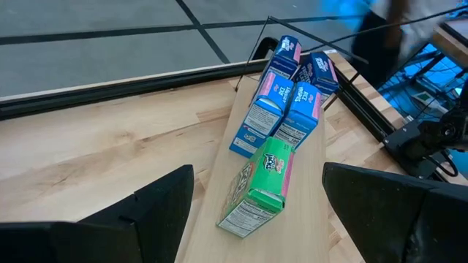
> Actual length of the small blue cardboard cereal box at (267, 109), please.
137 mm
> So how far away from us is the flat-lying blue box at (316, 72) in this picture?
384 mm
> Measure the width of the small blue cardboard cereal box at (267, 109) from the image.
41 mm
> At what distance from the camera does the green box at (256, 199) appear?
227 mm
> How far does the small blue cardboard cereal box at (267, 109) lie from the point of view of this shot?
299 mm
